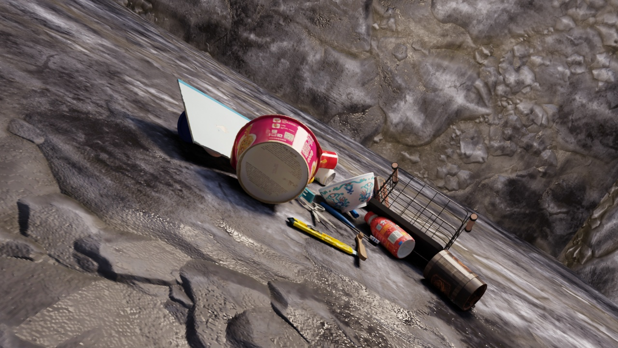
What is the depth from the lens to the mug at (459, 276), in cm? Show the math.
Opposite edges: (430, 259), (478, 300)
Physical size across the line of sight ≈ 13.7 cm
Size in the image = √((478 − 430)² + (300 − 259)²) = 63 px
Focal length ≈ 440 px
Depth = focal length × physical size ÷ size in the image = 440 × 13.7 ÷ 63 = 95.7 cm
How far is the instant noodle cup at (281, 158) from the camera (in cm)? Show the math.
Opposite edges: (230, 158), (320, 158)
Physical size across the line of sight ≈ 17.5 cm
Size in the image = 320 − 230 = 90 px
Depth = focal length × physical size ÷ size in the image = 440 × 17.5 ÷ 90 = 85.6 cm
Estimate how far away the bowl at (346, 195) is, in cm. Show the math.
Opposite edges: (320, 195), (374, 176)
Physical size across the line of sight ≈ 14.2 cm
Size in the image = √((374 − 320)² + (195 − 176)²) = 57 px
Depth = focal length × physical size ÷ size in the image = 440 × 14.2 ÷ 57 = 109.6 cm
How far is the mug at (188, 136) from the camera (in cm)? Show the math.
Opposite edges: (181, 112), (219, 157)
Physical size across the line of sight ≈ 12.8 cm
Size in the image = √((219 − 181)² + (157 − 112)²) = 59 px
Depth = focal length × physical size ÷ size in the image = 440 × 12.8 ÷ 59 = 95.5 cm
